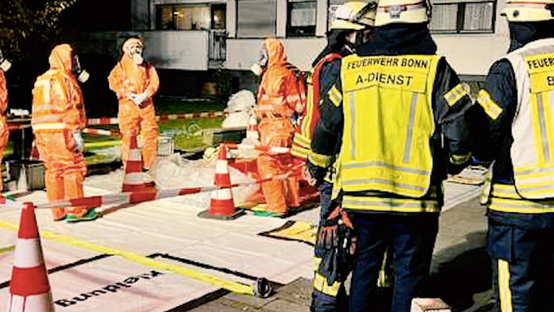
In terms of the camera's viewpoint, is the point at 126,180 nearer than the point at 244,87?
Yes

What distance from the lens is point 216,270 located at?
18.5 ft

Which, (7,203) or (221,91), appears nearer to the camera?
(7,203)

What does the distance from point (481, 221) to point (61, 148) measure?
4.70 metres

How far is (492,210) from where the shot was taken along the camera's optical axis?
12.4 ft

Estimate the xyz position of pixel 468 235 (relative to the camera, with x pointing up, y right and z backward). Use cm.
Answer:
(-82, 199, -681)

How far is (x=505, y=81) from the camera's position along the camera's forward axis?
3597 millimetres

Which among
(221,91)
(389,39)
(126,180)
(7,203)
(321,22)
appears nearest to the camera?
(389,39)

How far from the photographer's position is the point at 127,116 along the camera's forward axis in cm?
901

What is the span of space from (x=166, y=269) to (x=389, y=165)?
8.93 ft

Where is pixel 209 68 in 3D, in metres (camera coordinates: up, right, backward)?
(3.45, -2.68, -25.95)

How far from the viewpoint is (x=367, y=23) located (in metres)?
4.33

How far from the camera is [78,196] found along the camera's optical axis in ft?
23.6

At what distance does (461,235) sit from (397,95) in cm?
378

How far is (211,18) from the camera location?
27882 mm

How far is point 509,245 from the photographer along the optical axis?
3682 mm

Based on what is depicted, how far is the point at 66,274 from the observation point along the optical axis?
17.9ft

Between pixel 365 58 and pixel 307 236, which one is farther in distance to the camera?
pixel 307 236

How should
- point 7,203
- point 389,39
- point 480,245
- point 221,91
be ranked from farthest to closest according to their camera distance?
1. point 221,91
2. point 480,245
3. point 7,203
4. point 389,39

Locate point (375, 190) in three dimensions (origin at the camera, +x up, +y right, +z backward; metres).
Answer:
(-0.18, 0.53, -3.51)

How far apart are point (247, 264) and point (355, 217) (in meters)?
2.32

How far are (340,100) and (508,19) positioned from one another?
1123 millimetres

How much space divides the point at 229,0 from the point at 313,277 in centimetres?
2077
